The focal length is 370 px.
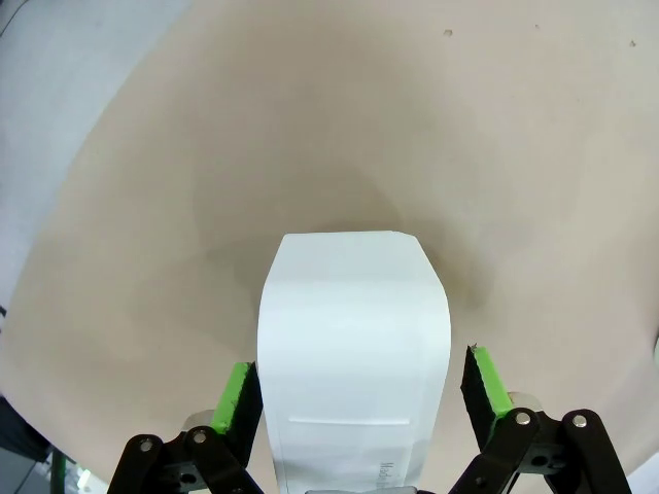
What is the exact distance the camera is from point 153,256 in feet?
0.51

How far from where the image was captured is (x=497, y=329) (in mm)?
167

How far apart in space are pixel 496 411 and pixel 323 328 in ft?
0.19

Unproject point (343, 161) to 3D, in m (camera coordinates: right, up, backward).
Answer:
(0.005, 0.035, -0.140)

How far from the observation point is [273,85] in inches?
5.11

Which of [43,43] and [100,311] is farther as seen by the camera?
[100,311]

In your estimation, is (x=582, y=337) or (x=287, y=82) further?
(x=582, y=337)

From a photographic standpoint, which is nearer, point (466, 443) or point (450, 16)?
point (450, 16)

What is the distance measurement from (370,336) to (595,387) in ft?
0.65

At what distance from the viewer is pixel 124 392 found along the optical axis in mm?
189

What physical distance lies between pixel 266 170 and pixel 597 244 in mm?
158

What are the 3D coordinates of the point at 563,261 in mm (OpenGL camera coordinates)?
(111, -4, -154)

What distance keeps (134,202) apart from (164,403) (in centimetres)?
11.9

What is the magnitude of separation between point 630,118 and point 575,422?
0.14 metres

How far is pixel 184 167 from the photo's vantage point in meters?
0.14

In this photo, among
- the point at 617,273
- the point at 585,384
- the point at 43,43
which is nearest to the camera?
the point at 43,43

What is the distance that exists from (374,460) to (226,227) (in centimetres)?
10.5

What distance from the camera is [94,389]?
0.19m

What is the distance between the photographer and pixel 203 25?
0.12m

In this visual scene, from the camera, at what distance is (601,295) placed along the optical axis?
0.16 m

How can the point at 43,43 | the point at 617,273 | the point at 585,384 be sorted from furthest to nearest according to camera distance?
the point at 585,384, the point at 617,273, the point at 43,43

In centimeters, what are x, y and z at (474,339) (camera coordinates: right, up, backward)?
(7.0, -4.2, -16.9)

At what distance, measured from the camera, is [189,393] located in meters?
0.19
